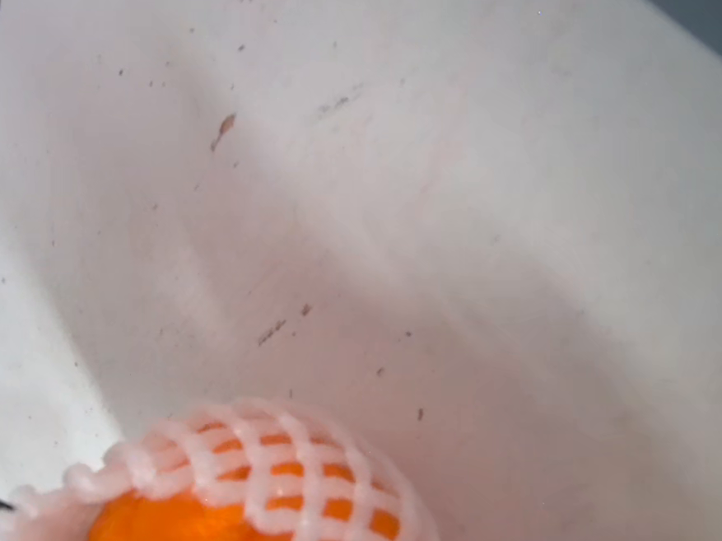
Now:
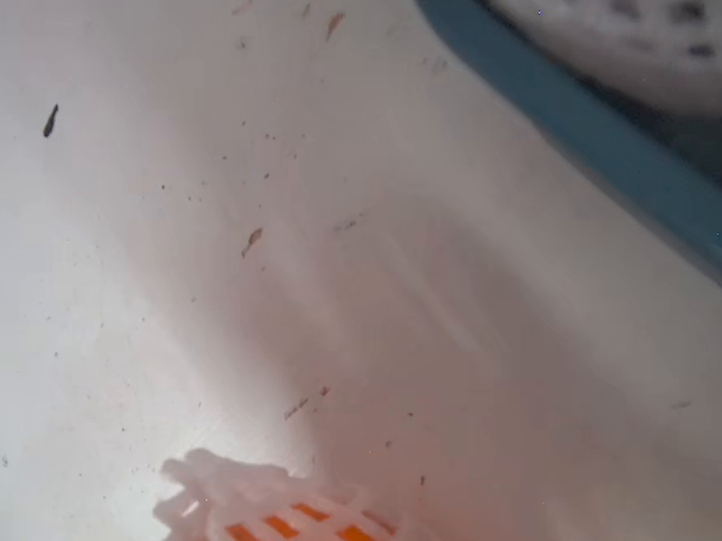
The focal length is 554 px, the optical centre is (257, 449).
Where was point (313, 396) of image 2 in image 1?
[291, 316]
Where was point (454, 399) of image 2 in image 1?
[462, 314]
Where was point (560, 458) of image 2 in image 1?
[594, 382]
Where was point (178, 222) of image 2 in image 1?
[137, 114]
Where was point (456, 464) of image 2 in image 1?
[463, 393]
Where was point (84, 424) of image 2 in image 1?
[33, 359]
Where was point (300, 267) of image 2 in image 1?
[279, 159]
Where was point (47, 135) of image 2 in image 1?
out of view
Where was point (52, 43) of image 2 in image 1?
out of view
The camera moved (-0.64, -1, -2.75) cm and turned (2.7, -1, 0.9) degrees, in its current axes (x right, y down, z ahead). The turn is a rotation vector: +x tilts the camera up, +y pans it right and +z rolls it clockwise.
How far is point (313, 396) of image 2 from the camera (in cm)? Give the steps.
Match in image 1: (291, 316)
Lens distortion: small, but non-square pixels can throw off triangulation
Depth ~ 17.4 cm
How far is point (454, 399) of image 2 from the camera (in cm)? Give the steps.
Match in image 1: (462, 314)
Lens distortion: small, but non-square pixels can throw off triangulation
Depth ~ 14.9 cm
